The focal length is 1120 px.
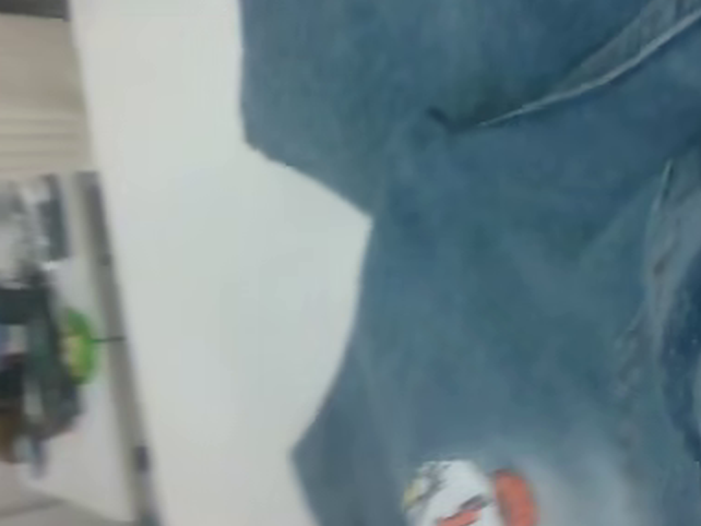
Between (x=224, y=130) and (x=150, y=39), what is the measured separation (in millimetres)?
148

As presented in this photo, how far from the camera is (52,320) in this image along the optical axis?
7.020ft

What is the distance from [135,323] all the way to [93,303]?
929 mm

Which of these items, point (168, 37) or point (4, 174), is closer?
point (168, 37)

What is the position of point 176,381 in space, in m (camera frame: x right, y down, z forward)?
(-0.129, 0.088, 0.838)

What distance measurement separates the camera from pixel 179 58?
0.723 meters

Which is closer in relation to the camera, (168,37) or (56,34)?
(168,37)

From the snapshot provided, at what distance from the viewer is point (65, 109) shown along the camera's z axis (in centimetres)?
106.7

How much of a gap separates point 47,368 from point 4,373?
484 millimetres

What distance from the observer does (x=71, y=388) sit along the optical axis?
7.149ft

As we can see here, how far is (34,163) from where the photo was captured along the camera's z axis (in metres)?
1.116

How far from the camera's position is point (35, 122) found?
3.477 feet

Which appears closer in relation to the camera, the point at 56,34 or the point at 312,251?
the point at 312,251

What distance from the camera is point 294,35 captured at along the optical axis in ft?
1.607

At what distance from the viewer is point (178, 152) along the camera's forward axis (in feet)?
2.479

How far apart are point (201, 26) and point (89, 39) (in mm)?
299

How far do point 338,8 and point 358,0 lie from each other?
0.017 m

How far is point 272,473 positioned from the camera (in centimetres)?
67.6

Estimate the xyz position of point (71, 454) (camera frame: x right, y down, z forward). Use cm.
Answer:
(-57.0, 39.3, 232.8)

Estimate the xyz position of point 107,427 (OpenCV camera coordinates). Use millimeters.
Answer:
(-411, 279, 1930)

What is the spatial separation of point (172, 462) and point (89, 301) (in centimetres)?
100.0
